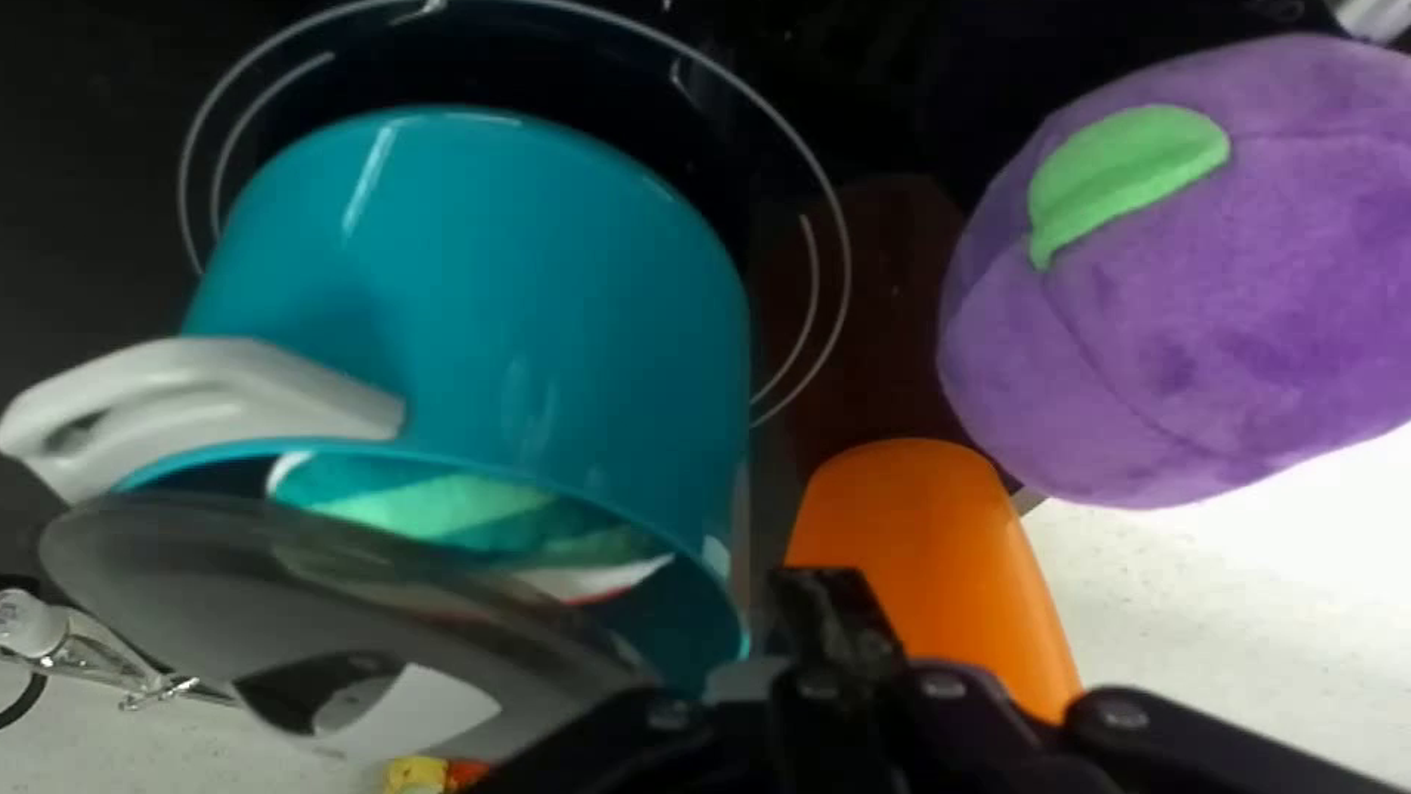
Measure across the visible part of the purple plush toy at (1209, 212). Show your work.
Real size ≈ 5.9 cm
Edges: (1154, 65), (1302, 460)
Size in the image = √((1302 - 1154)² + (460 - 65)²) = 422 px
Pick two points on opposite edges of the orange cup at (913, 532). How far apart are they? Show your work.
Real size ≈ 7.2 cm
Edges: (821, 464), (1070, 648)
Size in the image = √((1070 - 821)² + (648 - 464)²) = 310 px
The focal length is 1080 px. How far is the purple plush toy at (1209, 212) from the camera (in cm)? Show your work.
Distance = focal length × real size / size in the image = 1080 × 5.9 / 422 = 15.1 cm
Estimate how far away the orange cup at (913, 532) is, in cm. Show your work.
Distance = focal length × real size / size in the image = 1080 × 7.2 / 310 = 25.1 cm
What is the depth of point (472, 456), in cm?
14.4
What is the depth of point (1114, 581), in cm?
32.8
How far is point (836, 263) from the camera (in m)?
0.219
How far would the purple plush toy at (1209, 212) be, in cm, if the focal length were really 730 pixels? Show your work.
Distance = focal length × real size / size in the image = 730 × 5.9 / 422 = 10.2 cm
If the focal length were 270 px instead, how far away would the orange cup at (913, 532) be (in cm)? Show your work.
Distance = focal length × real size / size in the image = 270 × 7.2 / 310 = 6.3 cm
